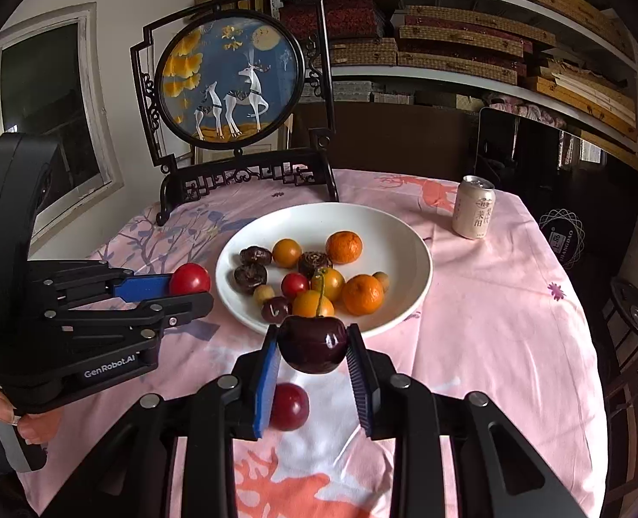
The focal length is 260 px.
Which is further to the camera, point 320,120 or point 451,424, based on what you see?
point 320,120

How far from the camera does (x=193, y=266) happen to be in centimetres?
16.6

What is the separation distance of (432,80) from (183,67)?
41.16 inches

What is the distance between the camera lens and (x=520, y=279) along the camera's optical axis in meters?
0.277

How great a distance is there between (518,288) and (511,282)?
0.046 feet

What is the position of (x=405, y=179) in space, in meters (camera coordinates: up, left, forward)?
(0.185, -0.202, 0.574)

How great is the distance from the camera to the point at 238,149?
0.491 metres

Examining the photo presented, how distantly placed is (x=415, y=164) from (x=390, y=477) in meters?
1.124

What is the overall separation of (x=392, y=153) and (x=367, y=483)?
3.763 ft

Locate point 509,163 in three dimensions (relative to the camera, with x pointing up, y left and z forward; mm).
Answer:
(382, -753, 793)

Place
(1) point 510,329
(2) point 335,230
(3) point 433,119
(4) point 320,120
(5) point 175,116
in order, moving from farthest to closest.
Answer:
(4) point 320,120
(3) point 433,119
(5) point 175,116
(2) point 335,230
(1) point 510,329

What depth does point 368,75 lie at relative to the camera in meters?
0.948

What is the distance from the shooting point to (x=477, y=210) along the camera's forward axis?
1.117 feet

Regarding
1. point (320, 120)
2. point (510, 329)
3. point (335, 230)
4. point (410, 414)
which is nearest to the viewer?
point (410, 414)

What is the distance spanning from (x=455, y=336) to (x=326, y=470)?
177 mm

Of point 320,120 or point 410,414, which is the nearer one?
point 410,414

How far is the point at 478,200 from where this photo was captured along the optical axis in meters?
0.332

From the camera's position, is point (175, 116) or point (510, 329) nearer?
point (510, 329)

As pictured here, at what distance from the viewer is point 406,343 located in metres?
0.239

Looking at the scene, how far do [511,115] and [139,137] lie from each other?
1.750m

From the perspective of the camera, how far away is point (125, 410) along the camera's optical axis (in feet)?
0.583

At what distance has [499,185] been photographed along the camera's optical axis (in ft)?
2.786

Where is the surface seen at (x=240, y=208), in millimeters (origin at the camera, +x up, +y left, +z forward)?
(99, 154, 497)
